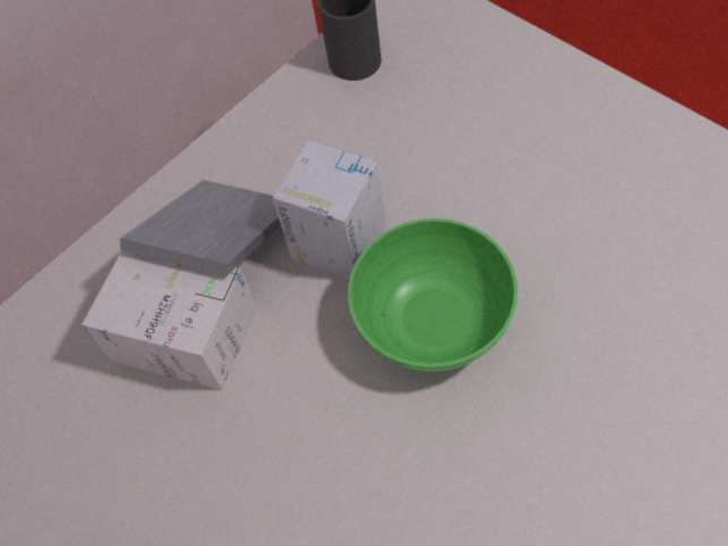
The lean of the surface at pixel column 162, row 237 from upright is 57 degrees.
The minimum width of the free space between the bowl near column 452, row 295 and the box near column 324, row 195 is 1 centimetre.
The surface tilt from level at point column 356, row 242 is 90 degrees.
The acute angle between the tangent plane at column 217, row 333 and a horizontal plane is 89 degrees.
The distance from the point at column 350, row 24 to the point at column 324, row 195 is 22 centimetres.
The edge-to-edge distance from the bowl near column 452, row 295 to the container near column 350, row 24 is 22 centimetres.
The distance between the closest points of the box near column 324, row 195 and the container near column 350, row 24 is 16 centimetres.
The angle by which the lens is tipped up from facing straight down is 31 degrees.
